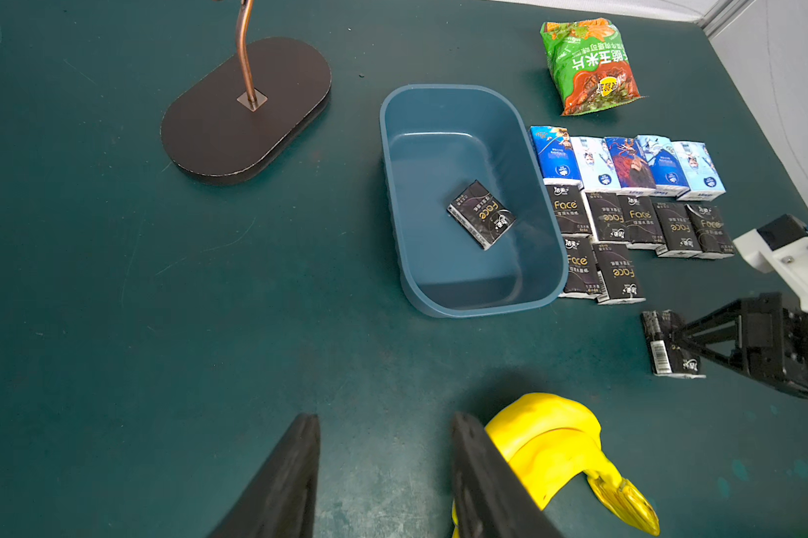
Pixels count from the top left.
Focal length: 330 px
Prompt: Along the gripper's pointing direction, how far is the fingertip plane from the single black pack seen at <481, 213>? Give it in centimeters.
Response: It's 28.1 cm.

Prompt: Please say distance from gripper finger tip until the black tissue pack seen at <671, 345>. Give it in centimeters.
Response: The gap is 39.1 cm.

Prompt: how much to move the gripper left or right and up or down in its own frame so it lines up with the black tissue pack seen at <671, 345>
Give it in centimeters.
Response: To center the black tissue pack seen at <671, 345> on the tool axis, the gripper moves 29.7 cm right and 15.3 cm down.

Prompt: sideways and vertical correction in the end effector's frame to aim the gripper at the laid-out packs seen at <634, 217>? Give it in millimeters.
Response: The sideways and vertical offset from the gripper's axis to the laid-out packs seen at <634, 217> is 295 mm right and 59 mm down.

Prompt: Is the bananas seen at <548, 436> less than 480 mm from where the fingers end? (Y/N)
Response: Y

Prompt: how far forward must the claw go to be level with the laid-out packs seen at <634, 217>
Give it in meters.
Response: The laid-out packs seen at <634, 217> is 0.305 m ahead.

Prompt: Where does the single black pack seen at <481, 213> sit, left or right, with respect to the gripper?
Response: Confirmed: right.

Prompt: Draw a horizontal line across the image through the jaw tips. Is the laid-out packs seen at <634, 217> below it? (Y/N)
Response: N.

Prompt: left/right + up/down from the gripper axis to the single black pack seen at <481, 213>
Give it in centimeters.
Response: Aligning the claw with the single black pack seen at <481, 213> in the end effector's frame takes 10.4 cm right and 4.5 cm down.

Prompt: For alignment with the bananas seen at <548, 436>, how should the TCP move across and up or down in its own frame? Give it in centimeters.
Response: To center the bananas seen at <548, 436> on the tool axis, the gripper moves 12.8 cm right and 15.5 cm down.

